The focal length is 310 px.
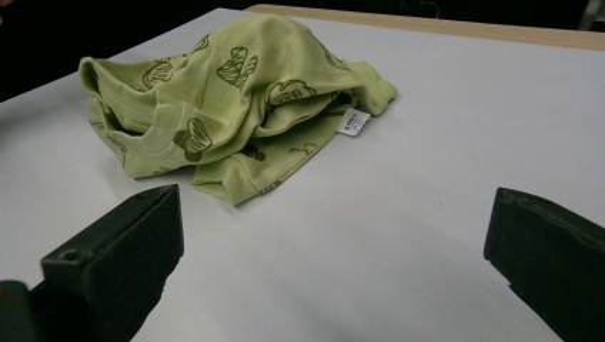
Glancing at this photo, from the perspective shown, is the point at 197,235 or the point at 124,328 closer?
the point at 124,328

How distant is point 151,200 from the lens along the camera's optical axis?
75mm

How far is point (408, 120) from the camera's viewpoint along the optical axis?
25.8 centimetres

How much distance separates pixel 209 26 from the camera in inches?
22.06

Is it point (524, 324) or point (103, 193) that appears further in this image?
point (103, 193)

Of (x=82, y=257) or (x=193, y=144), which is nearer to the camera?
(x=82, y=257)

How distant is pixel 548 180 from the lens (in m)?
0.190

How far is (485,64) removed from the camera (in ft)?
0.981

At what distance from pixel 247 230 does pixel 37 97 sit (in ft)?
1.550

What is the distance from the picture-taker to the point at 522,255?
7.2 cm

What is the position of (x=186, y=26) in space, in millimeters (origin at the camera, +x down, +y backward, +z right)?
(-282, -593, -222)

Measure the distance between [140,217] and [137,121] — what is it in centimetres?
20.2

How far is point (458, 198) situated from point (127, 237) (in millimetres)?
186

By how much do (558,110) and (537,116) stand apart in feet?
0.055

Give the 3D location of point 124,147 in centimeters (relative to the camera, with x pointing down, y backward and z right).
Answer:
(-2.0, -25.0, -14.3)

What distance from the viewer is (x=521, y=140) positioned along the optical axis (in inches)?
8.59

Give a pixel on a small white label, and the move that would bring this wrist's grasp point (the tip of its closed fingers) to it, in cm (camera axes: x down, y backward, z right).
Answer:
(353, 123), offset (-5.0, -15.0, 3.5)

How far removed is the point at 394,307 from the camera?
0.504 ft
